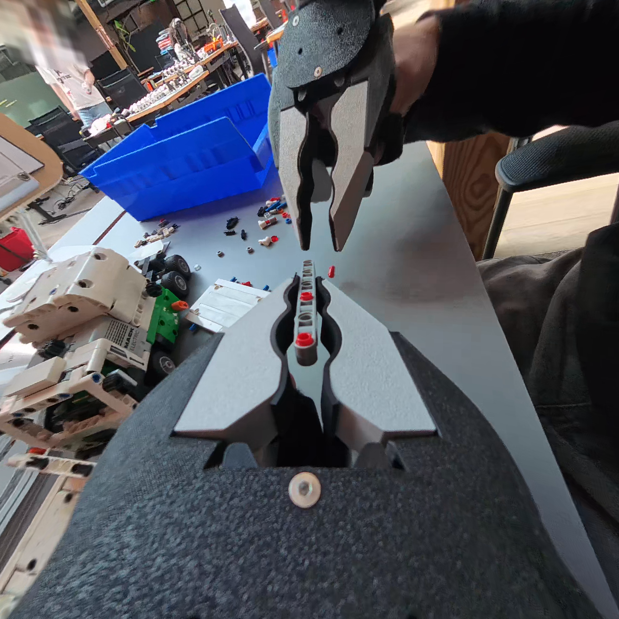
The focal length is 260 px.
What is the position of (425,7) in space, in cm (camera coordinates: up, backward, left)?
(193.6, -166.3, -74.4)

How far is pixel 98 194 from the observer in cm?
386.0

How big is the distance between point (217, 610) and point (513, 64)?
13.13 inches

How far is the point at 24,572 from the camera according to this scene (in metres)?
0.152

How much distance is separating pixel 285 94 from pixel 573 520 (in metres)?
0.292

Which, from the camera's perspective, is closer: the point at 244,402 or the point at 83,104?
the point at 244,402

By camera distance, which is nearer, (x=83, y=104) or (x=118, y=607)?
(x=118, y=607)

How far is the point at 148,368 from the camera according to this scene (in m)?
0.204

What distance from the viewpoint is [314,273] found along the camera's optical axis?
0.142m

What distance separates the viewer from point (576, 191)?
3.781 feet

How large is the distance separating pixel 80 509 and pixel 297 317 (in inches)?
2.89

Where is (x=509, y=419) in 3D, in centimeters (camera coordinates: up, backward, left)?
(-5.8, -13.7, -10.6)

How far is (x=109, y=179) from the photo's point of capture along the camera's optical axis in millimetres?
416

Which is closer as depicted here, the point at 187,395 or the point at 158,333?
the point at 187,395

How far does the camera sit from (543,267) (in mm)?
333

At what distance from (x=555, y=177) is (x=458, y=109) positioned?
17.1cm

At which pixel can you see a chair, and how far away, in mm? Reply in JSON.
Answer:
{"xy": [552, 161], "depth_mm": 302}

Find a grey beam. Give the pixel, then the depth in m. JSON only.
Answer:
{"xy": [306, 315], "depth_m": 0.103}

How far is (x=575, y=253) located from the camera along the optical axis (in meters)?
0.324

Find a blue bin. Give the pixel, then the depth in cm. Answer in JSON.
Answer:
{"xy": [187, 168], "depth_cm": 39.2}
